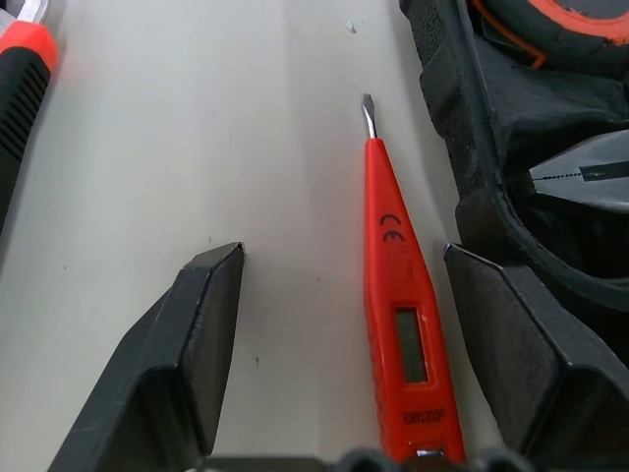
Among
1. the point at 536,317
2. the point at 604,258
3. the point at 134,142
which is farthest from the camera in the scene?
the point at 134,142

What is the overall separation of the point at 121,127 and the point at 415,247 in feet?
0.305

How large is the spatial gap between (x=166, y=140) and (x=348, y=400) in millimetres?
89

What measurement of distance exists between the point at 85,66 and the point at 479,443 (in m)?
0.157

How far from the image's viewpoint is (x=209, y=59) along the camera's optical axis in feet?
0.409

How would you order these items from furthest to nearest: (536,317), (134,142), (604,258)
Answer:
(134,142) → (604,258) → (536,317)

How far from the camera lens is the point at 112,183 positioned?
110mm

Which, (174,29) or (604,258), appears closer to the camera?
(604,258)

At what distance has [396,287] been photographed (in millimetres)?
93

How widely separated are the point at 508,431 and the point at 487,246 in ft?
0.129

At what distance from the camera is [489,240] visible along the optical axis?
0.291 ft

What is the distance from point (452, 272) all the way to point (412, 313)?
1.9 cm

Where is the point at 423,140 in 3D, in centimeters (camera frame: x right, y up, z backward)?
(3.3, 3.0, -11.8)

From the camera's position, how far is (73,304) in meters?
0.098

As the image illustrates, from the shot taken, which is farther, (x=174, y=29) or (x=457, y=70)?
(x=174, y=29)

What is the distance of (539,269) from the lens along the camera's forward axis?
8.0 cm

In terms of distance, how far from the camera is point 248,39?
12.8 cm

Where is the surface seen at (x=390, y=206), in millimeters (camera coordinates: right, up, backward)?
(20, 8, -100)

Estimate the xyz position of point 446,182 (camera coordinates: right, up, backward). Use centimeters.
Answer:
(3.9, 1.6, -11.4)

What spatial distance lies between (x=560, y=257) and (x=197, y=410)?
84 mm

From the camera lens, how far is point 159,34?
129 mm

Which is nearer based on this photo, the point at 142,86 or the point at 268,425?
the point at 268,425

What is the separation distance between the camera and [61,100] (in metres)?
0.119
